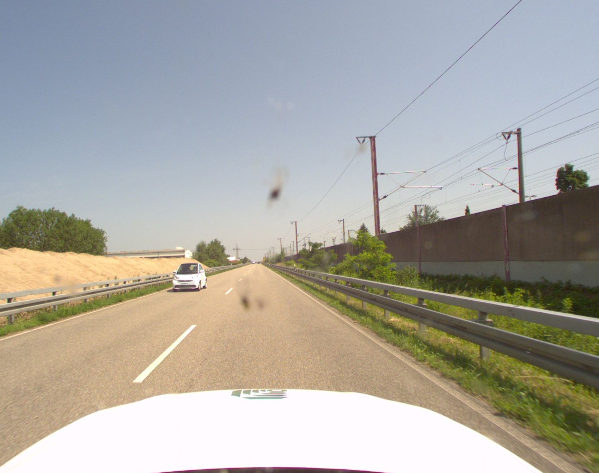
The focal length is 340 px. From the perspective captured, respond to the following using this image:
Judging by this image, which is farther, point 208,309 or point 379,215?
point 379,215

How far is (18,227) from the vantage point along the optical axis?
107ft

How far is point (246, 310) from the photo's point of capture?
10.4 m

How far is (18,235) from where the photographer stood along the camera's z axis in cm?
3188

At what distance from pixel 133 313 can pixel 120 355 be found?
5.25 m

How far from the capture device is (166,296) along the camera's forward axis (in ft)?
49.4

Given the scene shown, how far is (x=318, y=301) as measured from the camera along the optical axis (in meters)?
13.2

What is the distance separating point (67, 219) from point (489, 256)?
134 feet

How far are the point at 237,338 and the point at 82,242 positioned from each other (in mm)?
41578

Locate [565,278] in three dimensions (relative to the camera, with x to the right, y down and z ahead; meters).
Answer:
(8.63, 1.42, 12.57)

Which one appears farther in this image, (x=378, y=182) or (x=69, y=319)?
(x=378, y=182)

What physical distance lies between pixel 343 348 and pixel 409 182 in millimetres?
26713

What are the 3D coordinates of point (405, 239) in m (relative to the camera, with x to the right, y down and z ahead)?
(7.01, 0.25, 24.61)

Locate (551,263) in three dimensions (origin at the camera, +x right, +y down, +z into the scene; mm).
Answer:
(8541, 965, 13120)

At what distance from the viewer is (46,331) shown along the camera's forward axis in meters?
7.16

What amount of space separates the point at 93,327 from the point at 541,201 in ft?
49.5

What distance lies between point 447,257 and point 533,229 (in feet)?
19.3

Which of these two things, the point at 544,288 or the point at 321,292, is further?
the point at 321,292

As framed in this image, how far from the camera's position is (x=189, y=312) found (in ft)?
32.8

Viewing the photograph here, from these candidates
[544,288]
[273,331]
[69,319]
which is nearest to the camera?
[273,331]

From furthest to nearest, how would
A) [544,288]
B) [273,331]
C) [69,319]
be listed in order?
[544,288]
[69,319]
[273,331]

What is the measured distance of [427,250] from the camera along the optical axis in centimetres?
2167

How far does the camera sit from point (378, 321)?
26.2 ft
